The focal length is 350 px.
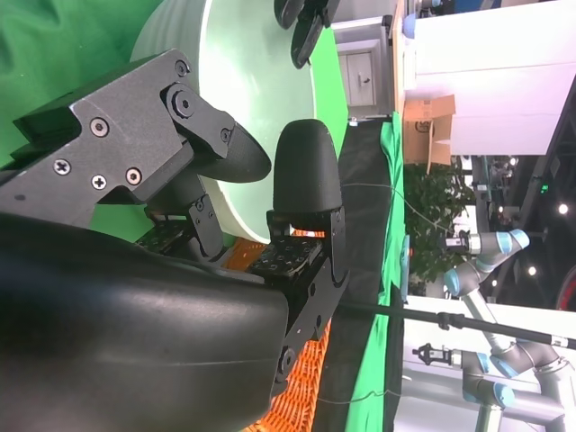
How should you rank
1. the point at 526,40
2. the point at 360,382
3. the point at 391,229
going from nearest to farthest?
1. the point at 360,382
2. the point at 391,229
3. the point at 526,40

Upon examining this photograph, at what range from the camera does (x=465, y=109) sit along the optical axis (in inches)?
93.63

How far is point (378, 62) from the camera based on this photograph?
6.742ft

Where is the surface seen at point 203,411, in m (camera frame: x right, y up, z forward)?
(-0.021, -0.047, 0.083)

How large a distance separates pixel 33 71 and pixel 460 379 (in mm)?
1738

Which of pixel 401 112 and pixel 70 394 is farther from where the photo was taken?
pixel 401 112

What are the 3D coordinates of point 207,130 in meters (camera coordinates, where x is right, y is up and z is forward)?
(-0.031, 0.031, 0.127)

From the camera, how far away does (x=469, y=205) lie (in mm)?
4481

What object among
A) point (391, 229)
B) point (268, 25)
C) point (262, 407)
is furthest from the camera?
point (391, 229)

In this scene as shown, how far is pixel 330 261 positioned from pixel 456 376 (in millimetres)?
1621

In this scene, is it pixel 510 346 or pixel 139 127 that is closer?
pixel 139 127

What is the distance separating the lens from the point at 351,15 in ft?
7.32

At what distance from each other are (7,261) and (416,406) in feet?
6.23

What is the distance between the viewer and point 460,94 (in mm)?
2316

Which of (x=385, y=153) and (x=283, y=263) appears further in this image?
(x=385, y=153)

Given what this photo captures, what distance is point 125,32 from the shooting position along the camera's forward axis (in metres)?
0.24

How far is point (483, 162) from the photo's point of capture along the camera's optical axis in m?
5.12

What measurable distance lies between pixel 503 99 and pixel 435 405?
1.92 meters

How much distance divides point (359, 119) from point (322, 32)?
716 millimetres

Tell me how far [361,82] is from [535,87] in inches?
43.64

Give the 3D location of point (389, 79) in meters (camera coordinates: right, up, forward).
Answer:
(0.587, 0.820, 2.106)

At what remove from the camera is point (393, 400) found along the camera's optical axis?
3.768 feet

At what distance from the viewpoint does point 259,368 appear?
0.313 feet
